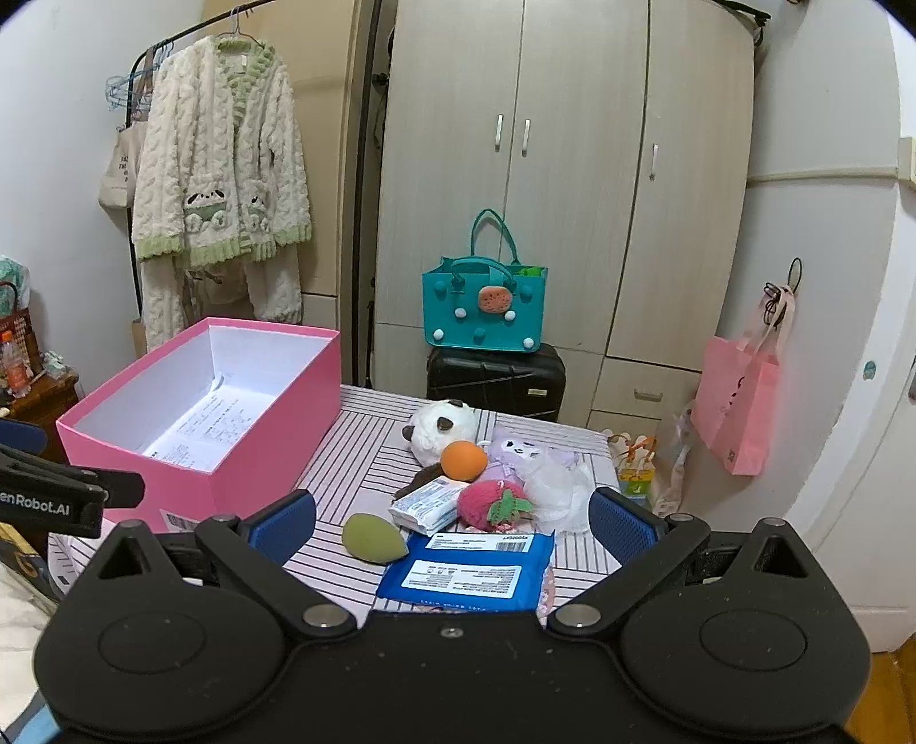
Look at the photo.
* **the purple plush at (516,455) or the pink strawberry plush at (496,504) in front:** the pink strawberry plush
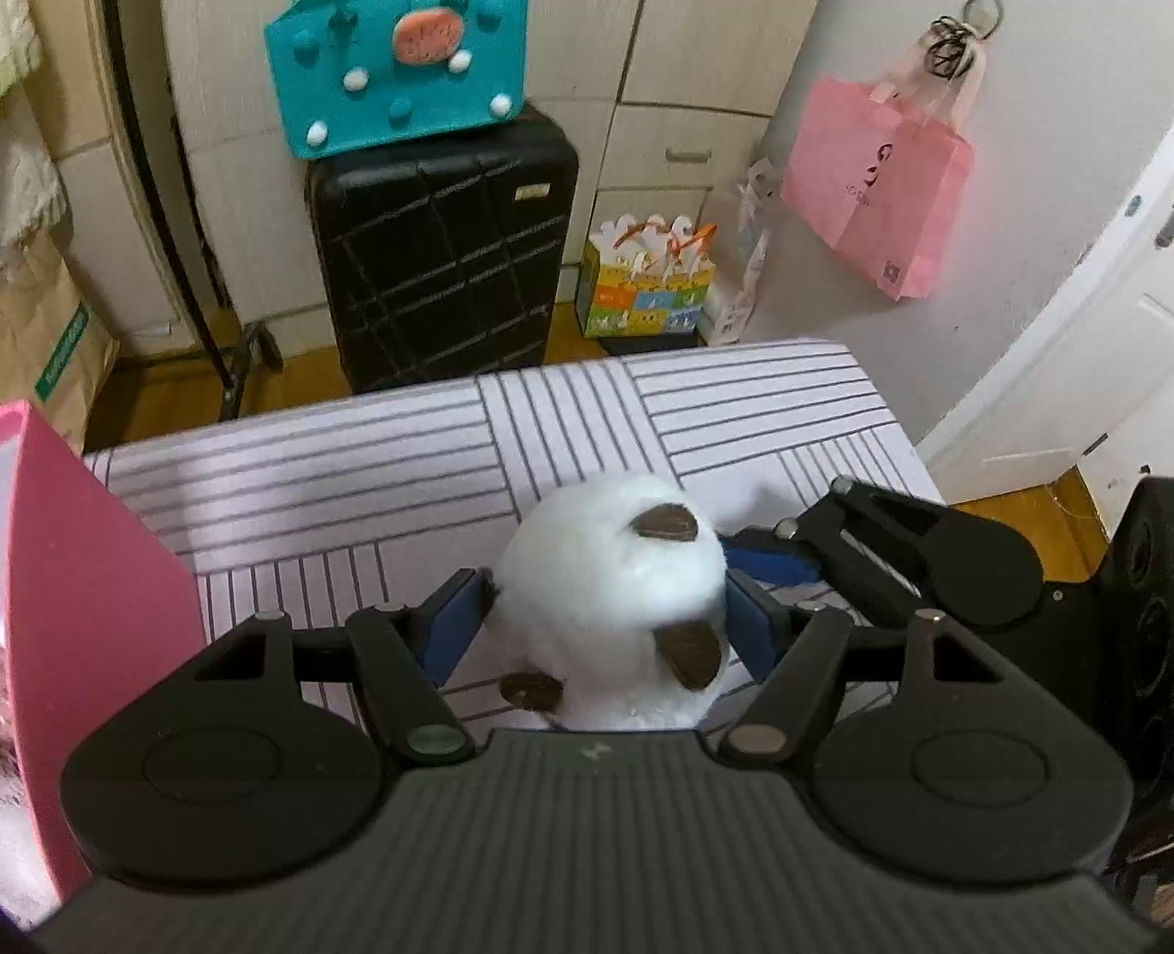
* **the black suitcase at (439,257) or the teal bag at (396,66) in front:** the teal bag
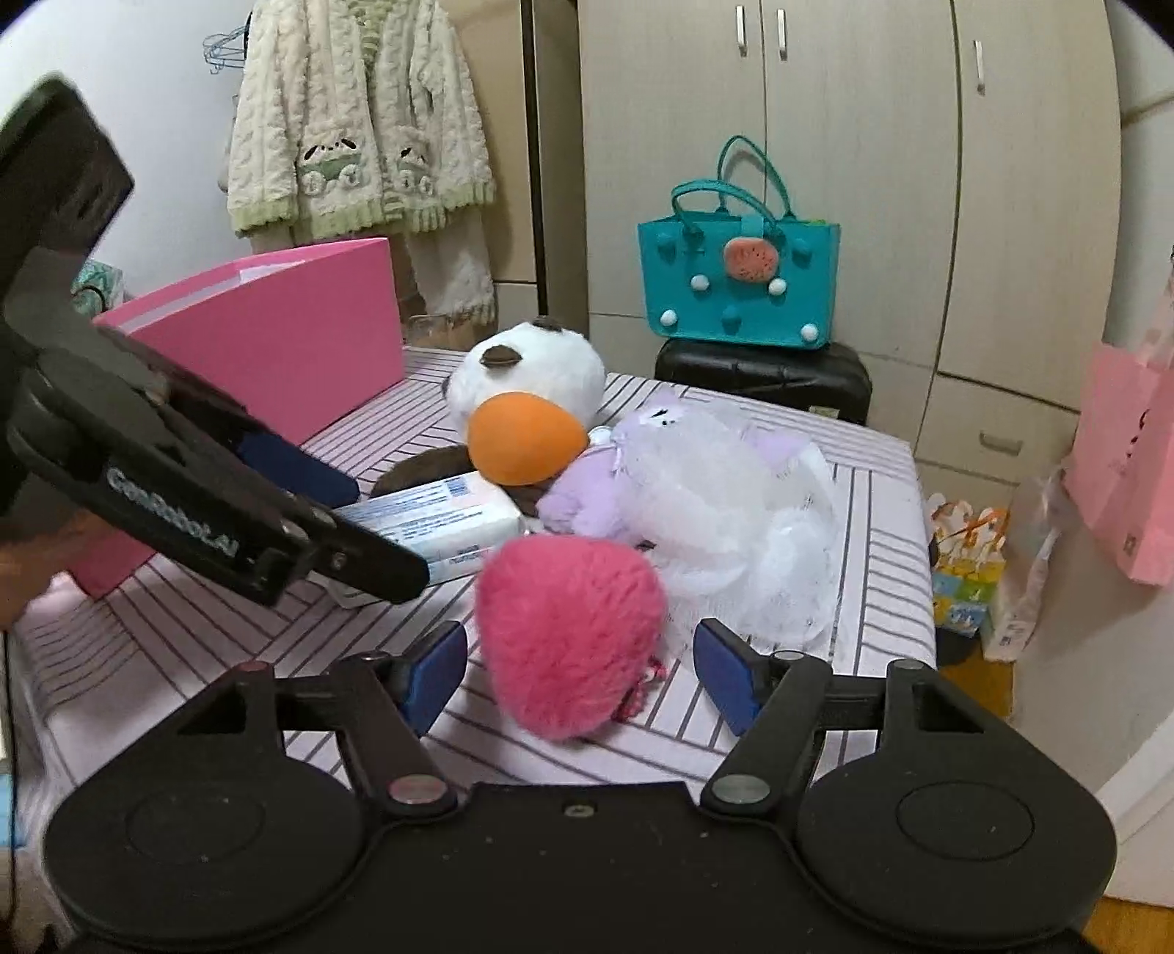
* **the tissue pack at (440,521) or the pink fluffy ball at (569,631) in front:** the pink fluffy ball
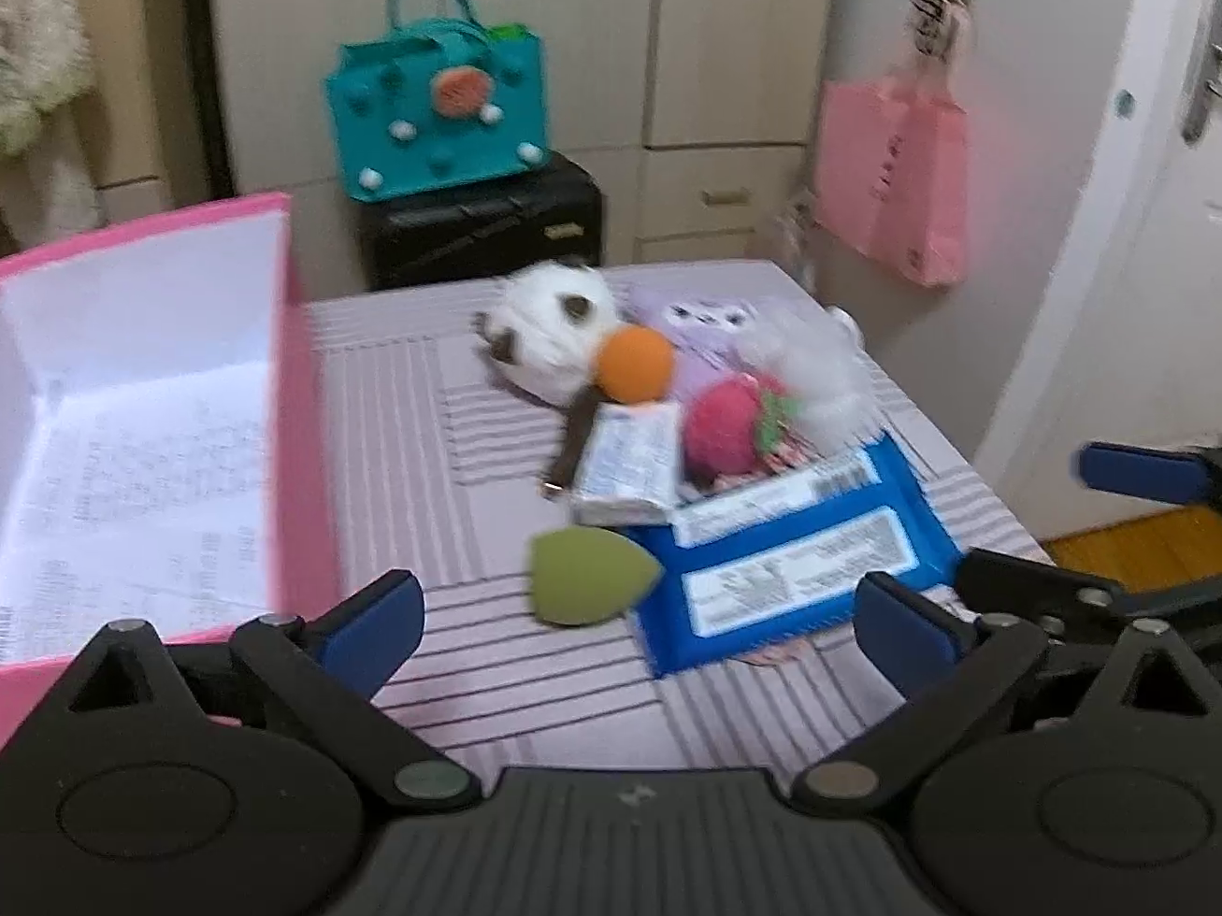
* **the strawberry plush at (733,423) or the green teardrop sponge at (588,578) in front:** the green teardrop sponge
